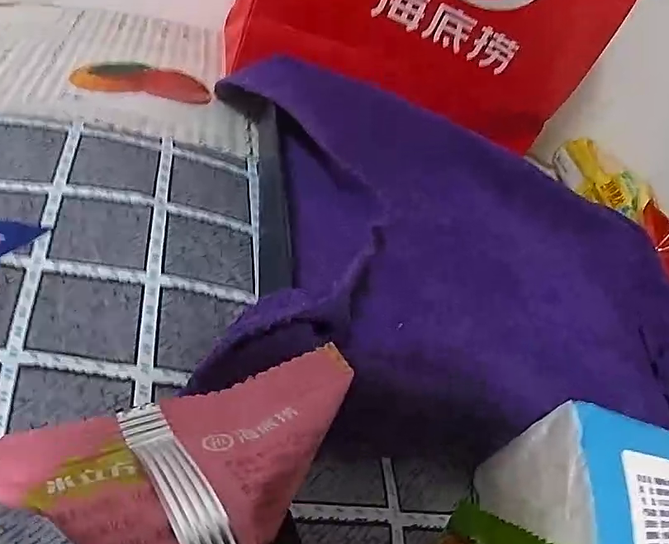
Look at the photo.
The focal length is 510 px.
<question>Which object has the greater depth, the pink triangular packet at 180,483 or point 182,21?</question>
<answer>Point 182,21.</answer>
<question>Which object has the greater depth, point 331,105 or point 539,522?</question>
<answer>Point 331,105.</answer>
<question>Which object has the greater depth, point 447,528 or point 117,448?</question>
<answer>Point 447,528.</answer>
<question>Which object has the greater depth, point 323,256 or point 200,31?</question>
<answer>Point 200,31.</answer>
